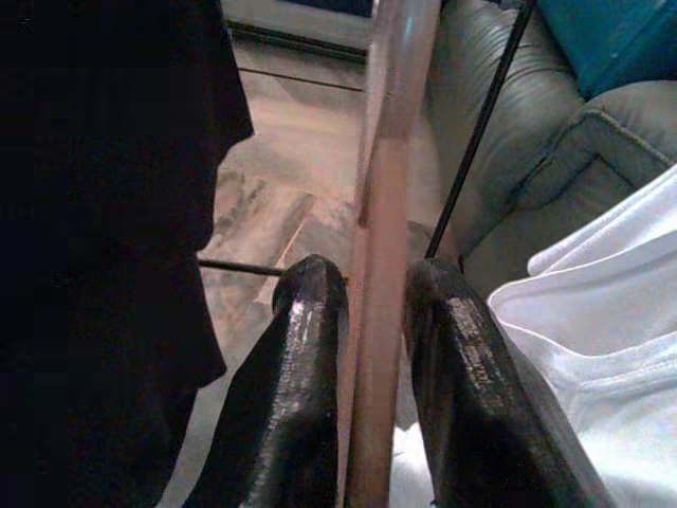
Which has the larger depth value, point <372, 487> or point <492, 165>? My answer is point <492, 165>.
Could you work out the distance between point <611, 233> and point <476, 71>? approx 0.571 m
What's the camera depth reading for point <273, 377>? 0.061 m.
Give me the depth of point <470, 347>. I'd estimate 0.065 m.
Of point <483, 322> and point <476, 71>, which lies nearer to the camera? point <483, 322>
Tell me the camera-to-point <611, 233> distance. About 0.276 m from the camera.
